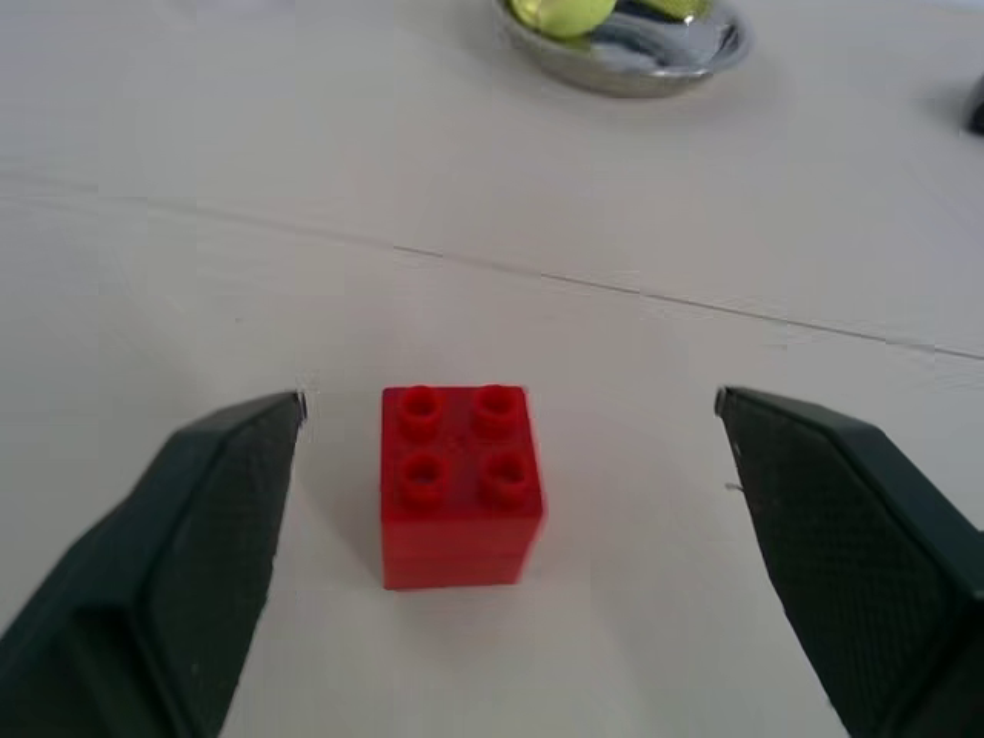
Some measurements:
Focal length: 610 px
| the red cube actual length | 0.05 m |
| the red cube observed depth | 0.13 m |
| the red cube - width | 0.03 m |
